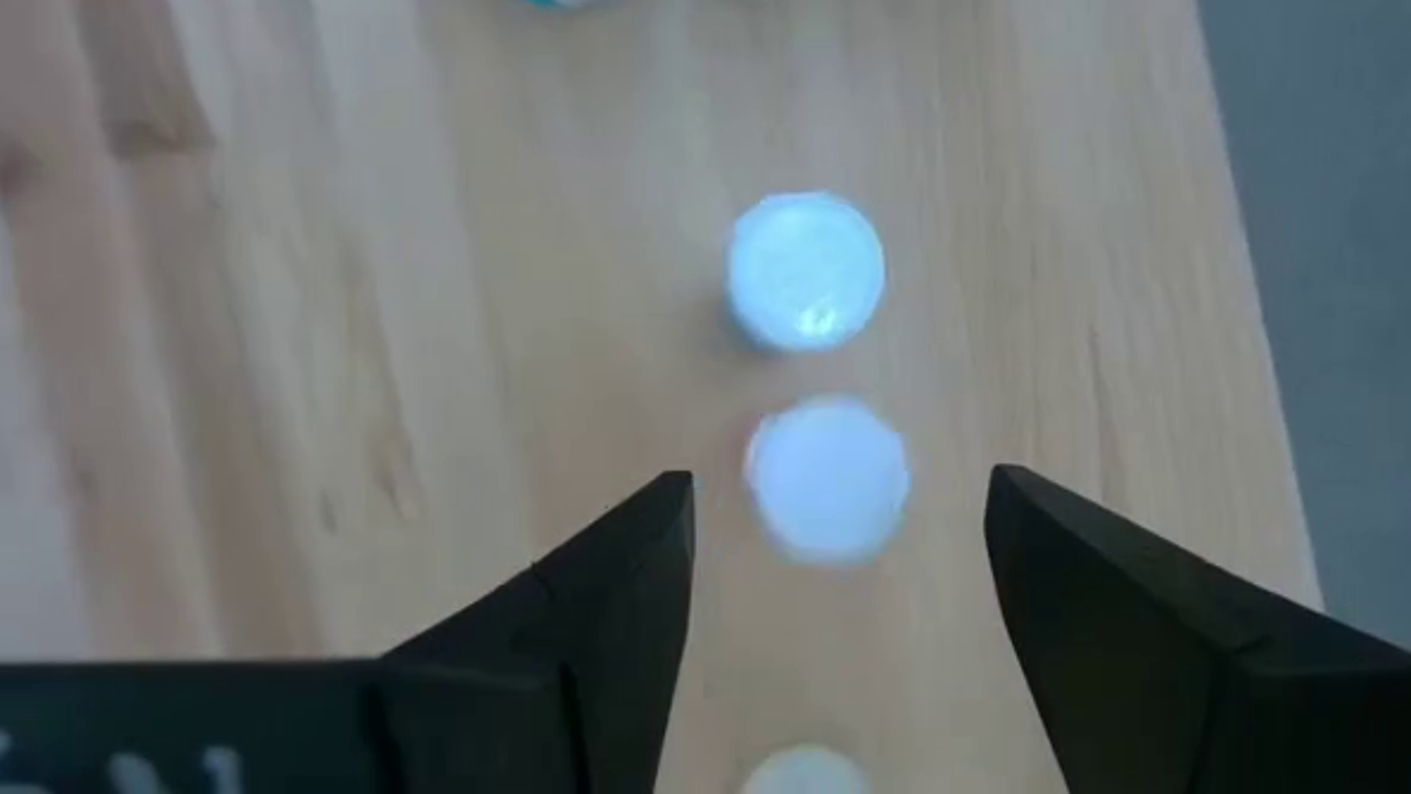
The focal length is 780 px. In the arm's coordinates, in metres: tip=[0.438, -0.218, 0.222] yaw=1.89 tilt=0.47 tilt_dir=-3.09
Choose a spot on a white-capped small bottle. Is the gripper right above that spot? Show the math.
White-capped small bottle: at (827, 483)
Spot straight below the gripper: (814, 493)
Offset right in the image ≈ 0.002 m
Offset up in the image ≈ 0.002 m
Image right, in the arm's axes = (cos(yaw), sin(yaw)) = (cos(1.89), sin(1.89)) = (-0.314, 0.949)
Image up, in the arm's axes = (-sin(yaw), cos(yaw)) = (-0.949, -0.314)
Move = offset right × image right + offset up × image up = 0.002 × (-0.314, 0.949) + 0.002 × (-0.949, -0.314) = (-0.003, 0.001) m
Goal = tip + move = (0.438, -0.218) + (-0.003, 0.001) = (0.435, -0.217) m
Distance to move = √((-0.003)² + 0.001²) = 0.003 m
Lined up (within 0.02 m)? 0.003 < 0.02, so yes
